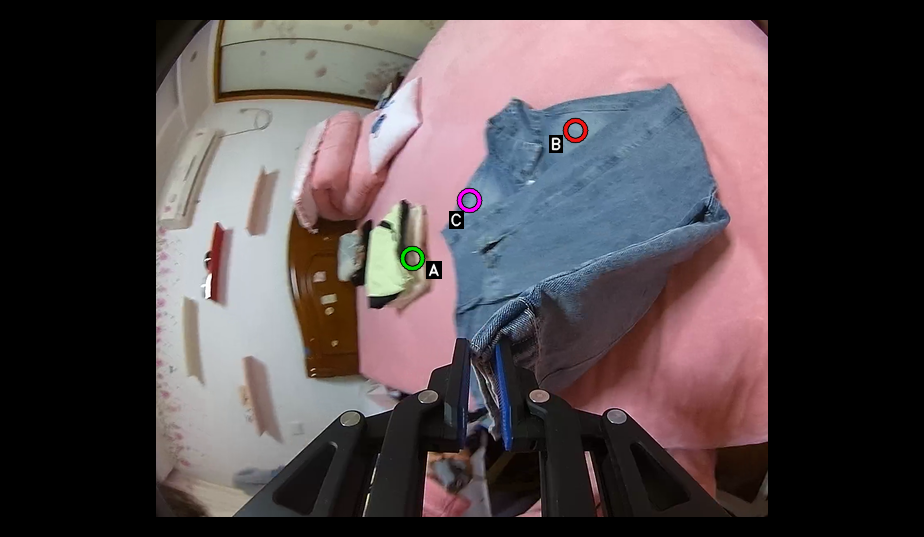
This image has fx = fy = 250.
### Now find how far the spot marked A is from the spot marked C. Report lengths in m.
0.366 metres

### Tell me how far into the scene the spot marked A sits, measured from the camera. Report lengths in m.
0.980 metres

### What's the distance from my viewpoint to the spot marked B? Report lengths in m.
0.435 metres

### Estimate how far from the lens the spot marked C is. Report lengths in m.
0.730 metres

